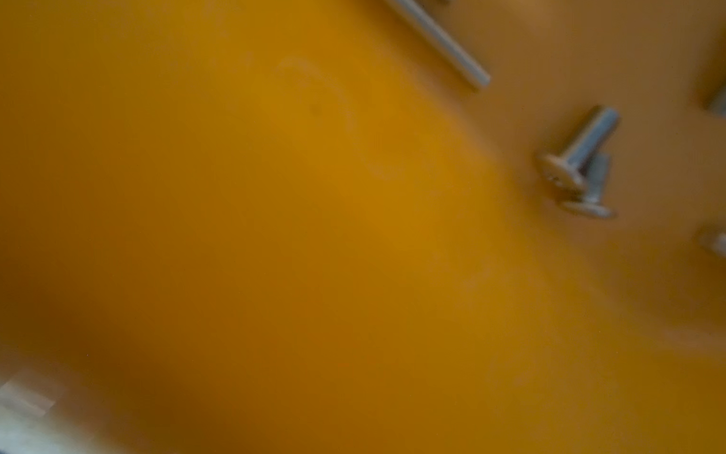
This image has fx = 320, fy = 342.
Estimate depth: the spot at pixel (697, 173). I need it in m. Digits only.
0.064
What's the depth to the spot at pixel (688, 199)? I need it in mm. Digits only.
66
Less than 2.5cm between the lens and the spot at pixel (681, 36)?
no
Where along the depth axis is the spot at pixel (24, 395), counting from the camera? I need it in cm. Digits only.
10.2
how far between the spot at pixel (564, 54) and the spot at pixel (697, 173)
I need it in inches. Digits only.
1.5
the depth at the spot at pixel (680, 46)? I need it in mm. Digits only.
58
